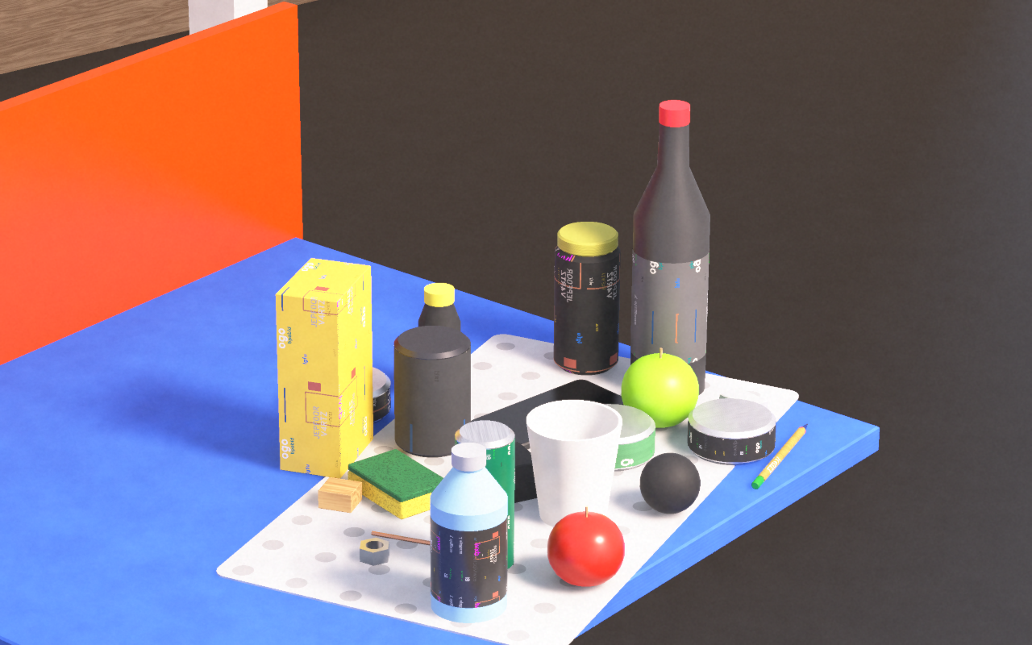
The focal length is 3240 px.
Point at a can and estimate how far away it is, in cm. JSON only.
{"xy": [430, 389], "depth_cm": 309.1}
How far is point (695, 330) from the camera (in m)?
3.222
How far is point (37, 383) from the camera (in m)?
3.281
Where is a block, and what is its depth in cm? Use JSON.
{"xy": [339, 495], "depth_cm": 301.2}
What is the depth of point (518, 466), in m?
3.023
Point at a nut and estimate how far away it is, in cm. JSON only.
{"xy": [374, 551], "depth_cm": 291.8}
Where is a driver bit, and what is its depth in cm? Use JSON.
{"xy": [401, 538], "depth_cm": 296.6}
